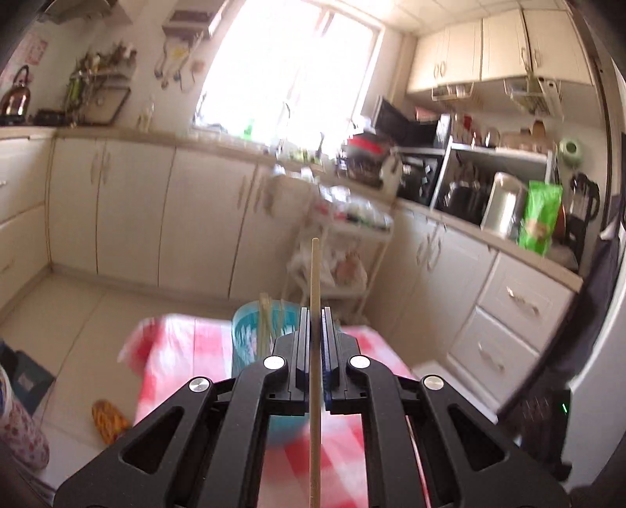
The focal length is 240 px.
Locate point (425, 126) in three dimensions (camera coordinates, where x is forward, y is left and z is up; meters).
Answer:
(1.366, -0.790, 0.889)

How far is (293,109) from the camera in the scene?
1.472 metres

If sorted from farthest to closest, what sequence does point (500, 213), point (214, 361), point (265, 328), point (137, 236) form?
1. point (137, 236)
2. point (500, 213)
3. point (214, 361)
4. point (265, 328)

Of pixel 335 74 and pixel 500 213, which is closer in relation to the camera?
pixel 500 213

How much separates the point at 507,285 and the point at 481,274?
0.121 meters

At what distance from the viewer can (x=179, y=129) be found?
1.197m

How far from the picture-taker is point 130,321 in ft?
2.668

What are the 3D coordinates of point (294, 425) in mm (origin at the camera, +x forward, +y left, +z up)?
(223, 19, -196)

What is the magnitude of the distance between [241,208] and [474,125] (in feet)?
5.366

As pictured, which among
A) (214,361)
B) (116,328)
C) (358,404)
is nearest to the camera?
(358,404)

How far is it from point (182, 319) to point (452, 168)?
145.4 cm

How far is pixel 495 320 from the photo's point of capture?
63.7cm

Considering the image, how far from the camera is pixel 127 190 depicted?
81.1 cm

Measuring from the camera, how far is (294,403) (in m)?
0.066

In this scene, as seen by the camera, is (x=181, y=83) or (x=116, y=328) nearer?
(x=116, y=328)

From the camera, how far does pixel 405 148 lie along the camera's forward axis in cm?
145.6

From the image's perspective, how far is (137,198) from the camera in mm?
844

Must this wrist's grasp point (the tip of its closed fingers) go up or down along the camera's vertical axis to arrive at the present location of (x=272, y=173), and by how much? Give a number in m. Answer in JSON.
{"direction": "up", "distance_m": 0.371}

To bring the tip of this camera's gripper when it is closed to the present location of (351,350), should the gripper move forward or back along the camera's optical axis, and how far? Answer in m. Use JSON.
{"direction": "back", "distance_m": 0.041}

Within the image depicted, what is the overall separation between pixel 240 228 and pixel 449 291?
94.9 centimetres

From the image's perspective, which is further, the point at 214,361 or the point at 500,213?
the point at 500,213

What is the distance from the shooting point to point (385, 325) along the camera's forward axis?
1.179 meters

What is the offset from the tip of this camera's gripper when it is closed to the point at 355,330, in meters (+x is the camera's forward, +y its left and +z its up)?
(0.435, -0.110, -0.154)

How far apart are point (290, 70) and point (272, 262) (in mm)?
1371

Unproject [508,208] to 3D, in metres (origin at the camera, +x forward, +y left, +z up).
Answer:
(0.751, -0.837, 0.191)

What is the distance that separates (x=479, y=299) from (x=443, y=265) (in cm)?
23.8

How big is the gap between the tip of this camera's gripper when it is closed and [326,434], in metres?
0.266
